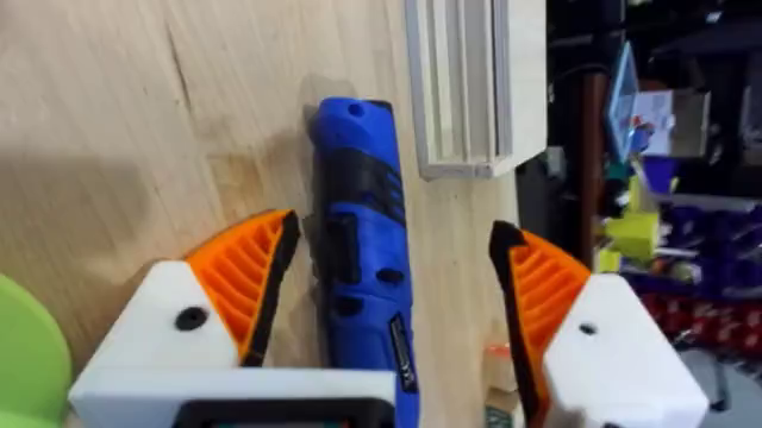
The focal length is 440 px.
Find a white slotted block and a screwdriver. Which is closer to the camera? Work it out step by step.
White slotted block: pixel (458, 83), depth: about 28.8 cm
Screwdriver: pixel (360, 251), depth: about 20.9 cm
Depths: 20.9 < 28.8
Closer: screwdriver
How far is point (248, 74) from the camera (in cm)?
18.7
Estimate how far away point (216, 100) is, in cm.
17.7
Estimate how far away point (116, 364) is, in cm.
12.9
